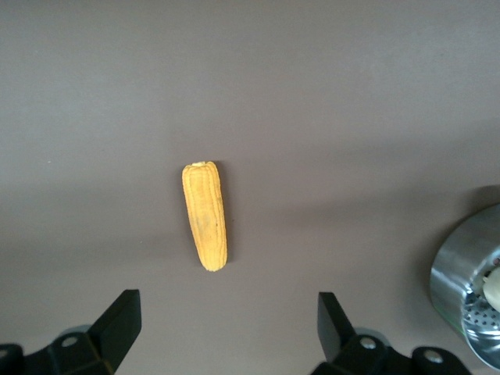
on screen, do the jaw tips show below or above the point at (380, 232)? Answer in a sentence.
In the shot, the jaw tips are below the point at (380, 232).
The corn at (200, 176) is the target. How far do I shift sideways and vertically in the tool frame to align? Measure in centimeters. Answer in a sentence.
The alignment correction needed for the corn at (200, 176) in the tool frame is 5.4 cm to the left and 4.9 cm up.
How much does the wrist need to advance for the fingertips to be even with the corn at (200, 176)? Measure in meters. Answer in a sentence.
The forward distance from the fingertips along the approach axis to the corn at (200, 176) is 0.236 m.
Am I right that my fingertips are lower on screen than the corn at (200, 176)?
Yes.
